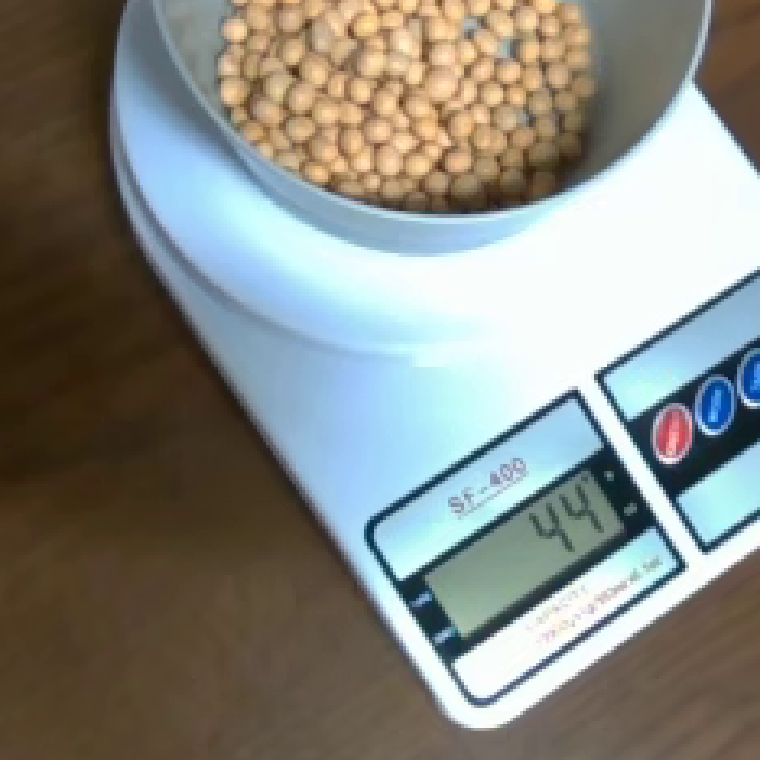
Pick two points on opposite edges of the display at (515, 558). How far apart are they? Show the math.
Physical size ≈ 5.1 cm
Endpoints: (444, 606), (606, 498)
Size in pixels = √((606 - 444)² + (606 - 498)²) = 195 px
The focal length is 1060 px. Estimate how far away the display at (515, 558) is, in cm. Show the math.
Depth = focal length × physical size / size in pixels = 1060 × 5.1 / 195 = 27.7 cm
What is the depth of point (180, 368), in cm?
28.6
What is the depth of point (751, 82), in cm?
31.7
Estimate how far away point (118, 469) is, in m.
0.281
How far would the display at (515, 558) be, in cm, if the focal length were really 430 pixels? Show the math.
Depth = focal length × physical size / size in pixels = 430 × 5.1 / 195 = 11.2 cm
